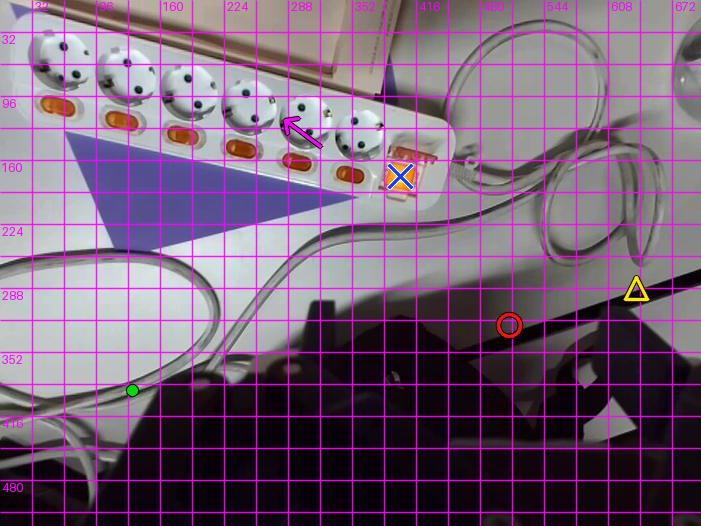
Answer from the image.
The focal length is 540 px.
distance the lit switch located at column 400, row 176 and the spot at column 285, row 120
The estimated distance from the spot at column 285, row 120 to the lit switch located at column 400, row 176 is 0.098 meters.
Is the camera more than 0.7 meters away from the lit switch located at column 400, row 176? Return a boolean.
False
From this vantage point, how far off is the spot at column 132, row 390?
The range from the camera to the spot at column 132, row 390 is 0.493 meters.
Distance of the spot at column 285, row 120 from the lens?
The distance from the camera to the spot at column 285, row 120 is 0.410 meters.
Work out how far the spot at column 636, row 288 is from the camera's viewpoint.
The estimated depth of the spot at column 636, row 288 from the camera is 0.527 meters.
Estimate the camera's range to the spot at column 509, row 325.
The distance from the camera to the spot at column 509, row 325 is 0.523 meters.
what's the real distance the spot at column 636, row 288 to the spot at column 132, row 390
The spot at column 636, row 288 and the spot at column 132, row 390 sit about 0.493 meters from each other.
